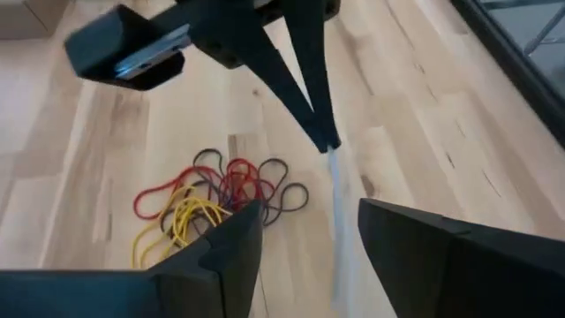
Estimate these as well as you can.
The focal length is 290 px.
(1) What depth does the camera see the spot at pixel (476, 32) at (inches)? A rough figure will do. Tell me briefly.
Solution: The z-distance from the camera to the spot at pixel (476, 32) is 16 in.
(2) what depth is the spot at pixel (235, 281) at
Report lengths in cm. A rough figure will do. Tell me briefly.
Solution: The distance between the lens and the spot at pixel (235, 281) is 7 cm.
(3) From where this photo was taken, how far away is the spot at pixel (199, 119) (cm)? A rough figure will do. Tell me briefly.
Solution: Relative to the camera, the spot at pixel (199, 119) sits at a depth of 33 cm.
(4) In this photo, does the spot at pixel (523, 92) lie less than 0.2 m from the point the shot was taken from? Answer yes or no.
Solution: no
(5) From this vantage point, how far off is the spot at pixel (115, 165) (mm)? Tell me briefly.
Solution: Along the camera's viewing axis, the spot at pixel (115, 165) is 301 mm out.
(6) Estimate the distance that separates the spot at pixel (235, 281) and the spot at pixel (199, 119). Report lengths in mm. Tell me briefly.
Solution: Straight-line distance, the spot at pixel (235, 281) to the spot at pixel (199, 119): 282 mm.
